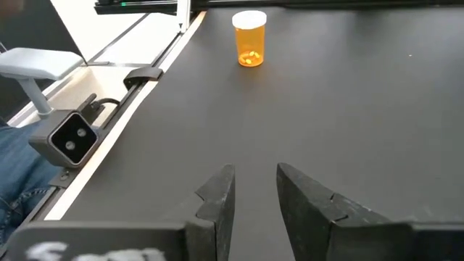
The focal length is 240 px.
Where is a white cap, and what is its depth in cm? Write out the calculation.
Location: (250, 19)
Edges: (232, 19), (266, 19)
Size in pixels = 266 - 232 = 34 px
Actual size ≈ 4.7 cm
Depth = focal length · actual size / size in pixels = 240 · 4.7 / 34 = 33.2 cm
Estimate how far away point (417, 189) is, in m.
0.200
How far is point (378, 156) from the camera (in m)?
0.226
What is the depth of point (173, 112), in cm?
30.0
